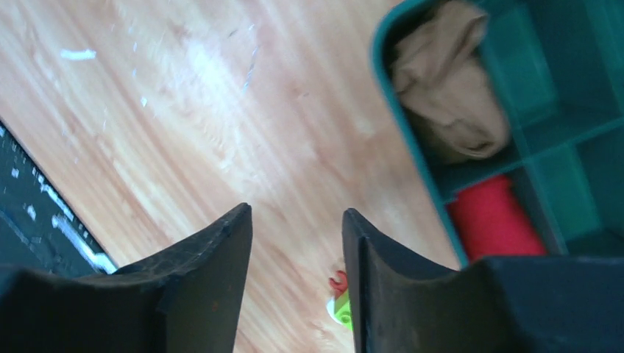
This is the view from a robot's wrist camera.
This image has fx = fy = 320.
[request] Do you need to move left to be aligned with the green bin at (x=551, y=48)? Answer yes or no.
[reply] no
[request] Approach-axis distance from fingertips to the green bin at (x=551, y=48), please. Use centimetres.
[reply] 13.6
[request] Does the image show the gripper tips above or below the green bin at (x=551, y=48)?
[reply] below
